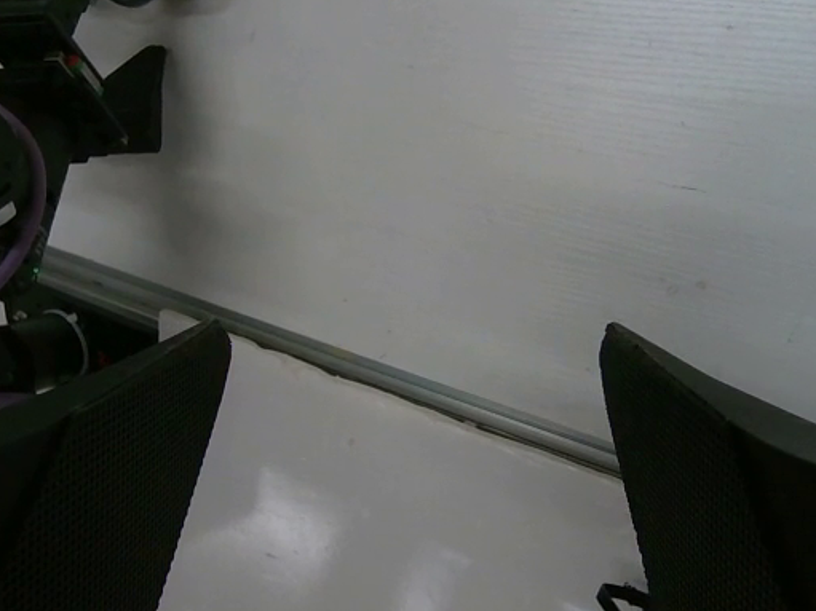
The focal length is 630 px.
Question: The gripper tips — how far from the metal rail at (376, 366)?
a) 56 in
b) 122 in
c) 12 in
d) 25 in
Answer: c) 12 in

